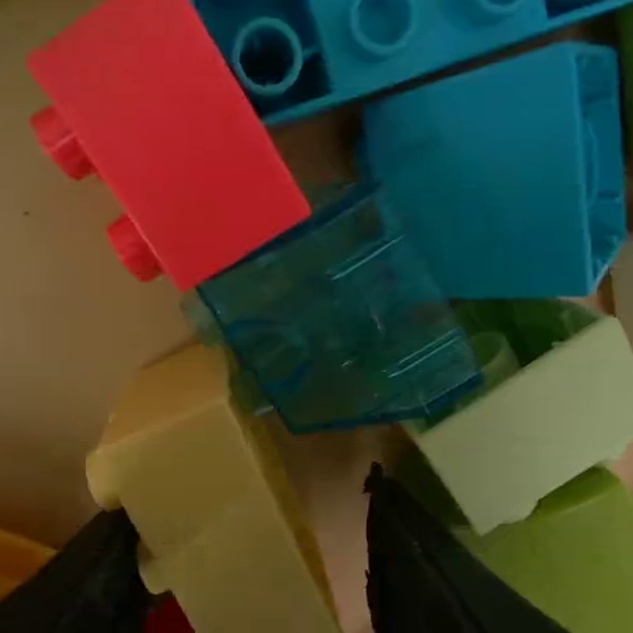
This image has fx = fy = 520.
> The gripper tips — how far from the yellow block at (x=214, y=508)? Use mm. Use a full sentence.
Measured at the fingertips, my distance to the yellow block at (x=214, y=508) is 27 mm.
